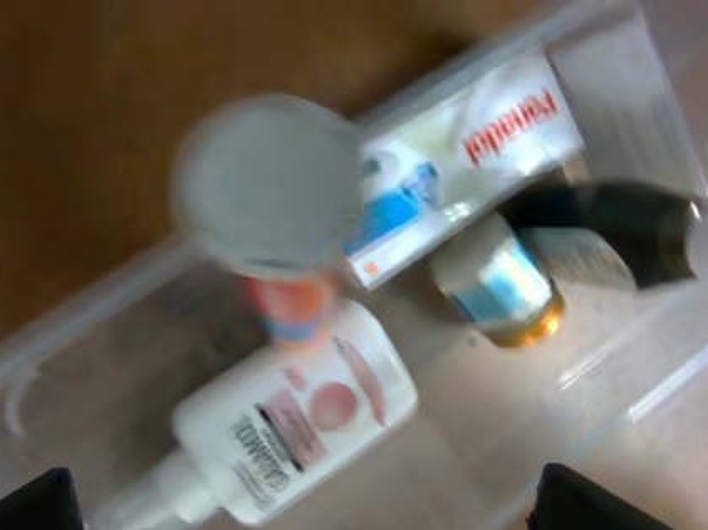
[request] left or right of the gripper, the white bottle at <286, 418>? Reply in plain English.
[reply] Left for the white bottle at <286, 418>.
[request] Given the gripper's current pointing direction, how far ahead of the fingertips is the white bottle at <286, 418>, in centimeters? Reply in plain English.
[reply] 10.9 centimeters or so.
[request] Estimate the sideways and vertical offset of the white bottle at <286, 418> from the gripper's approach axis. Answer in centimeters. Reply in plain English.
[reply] The gripper should go 1.1 centimeters left and 6.9 centimeters down.
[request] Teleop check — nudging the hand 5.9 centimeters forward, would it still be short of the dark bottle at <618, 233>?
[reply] Yes.
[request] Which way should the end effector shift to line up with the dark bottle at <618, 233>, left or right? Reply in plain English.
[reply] From what I can see, right.
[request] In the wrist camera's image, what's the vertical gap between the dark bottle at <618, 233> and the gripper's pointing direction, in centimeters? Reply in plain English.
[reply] Offset is 0.3 centimeters up.
